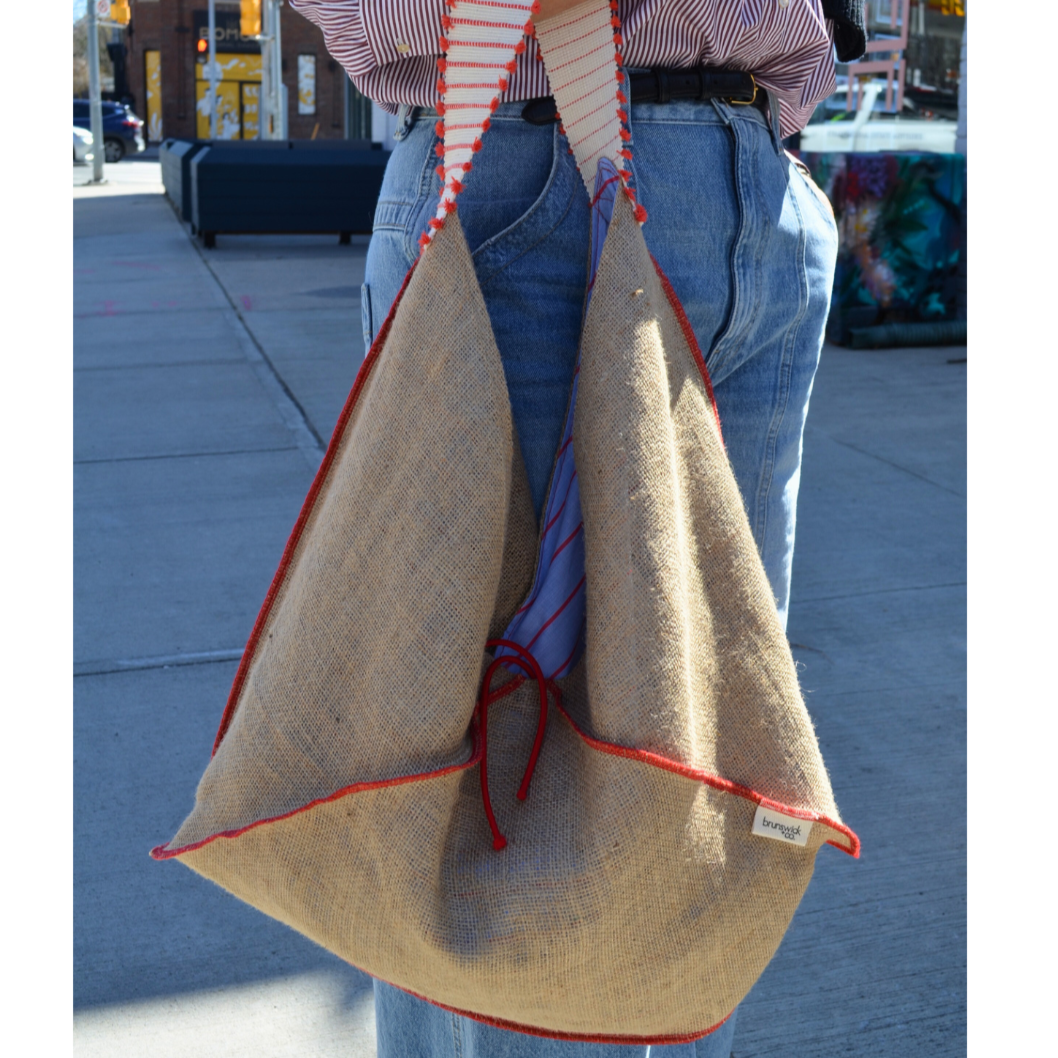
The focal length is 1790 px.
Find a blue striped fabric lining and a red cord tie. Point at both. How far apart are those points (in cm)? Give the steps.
Blue striped fabric lining: pixel (564, 514), depth ≈ 140.0 cm
Red cord tie: pixel (483, 715), depth ≈ 133.0 cm
Gap across the image ≈ 16.2 cm
Depth gap = 140.0 − 133.0 = 7.0 cm
Straight-line distance = √(gap across the image² + depth gap²) = √(16.2² + 7.0²) = 17.6 cm
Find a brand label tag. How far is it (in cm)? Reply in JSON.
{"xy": [781, 826], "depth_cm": 129.8}
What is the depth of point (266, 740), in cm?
130.9
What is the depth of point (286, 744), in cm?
130.1
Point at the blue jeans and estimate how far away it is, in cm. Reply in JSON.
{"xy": [532, 302], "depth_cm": 140.4}
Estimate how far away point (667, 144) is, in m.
1.447
